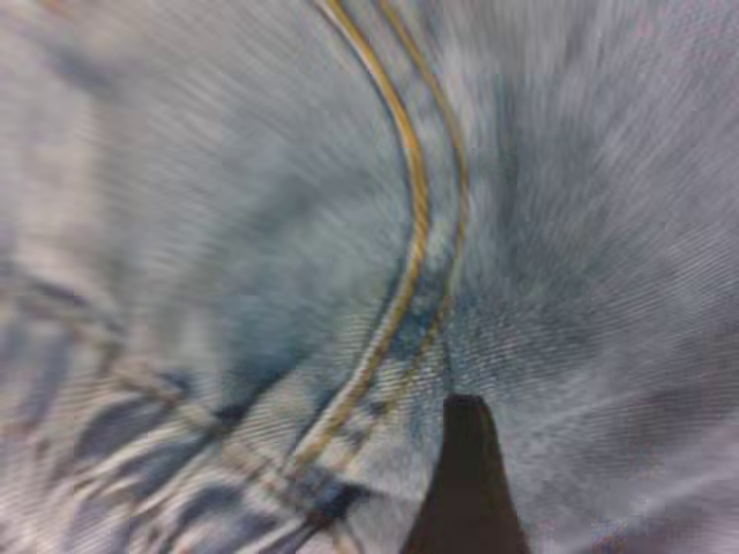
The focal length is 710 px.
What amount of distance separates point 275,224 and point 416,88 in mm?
43

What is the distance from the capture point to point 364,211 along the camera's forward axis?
159mm

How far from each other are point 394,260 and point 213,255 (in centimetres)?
4.2

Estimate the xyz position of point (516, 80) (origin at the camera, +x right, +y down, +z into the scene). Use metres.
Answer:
(0.030, -0.044, 0.152)

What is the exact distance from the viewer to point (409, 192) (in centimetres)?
15.8

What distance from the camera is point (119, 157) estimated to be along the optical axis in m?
0.16

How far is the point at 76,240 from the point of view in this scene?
0.16 meters

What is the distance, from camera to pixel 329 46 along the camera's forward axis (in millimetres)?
152

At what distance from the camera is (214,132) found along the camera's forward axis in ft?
0.51

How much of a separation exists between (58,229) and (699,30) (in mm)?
145

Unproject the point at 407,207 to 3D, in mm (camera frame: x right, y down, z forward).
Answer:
(7, -17, 158)

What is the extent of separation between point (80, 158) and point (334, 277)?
0.204 ft

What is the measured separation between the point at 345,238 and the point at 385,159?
2.0cm

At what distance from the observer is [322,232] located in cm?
16.0

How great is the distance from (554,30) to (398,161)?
42 millimetres

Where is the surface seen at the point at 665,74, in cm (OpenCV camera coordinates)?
(6.1, -4.4, 15.0)

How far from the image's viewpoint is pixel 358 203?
0.520ft

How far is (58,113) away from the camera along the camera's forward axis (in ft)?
0.52
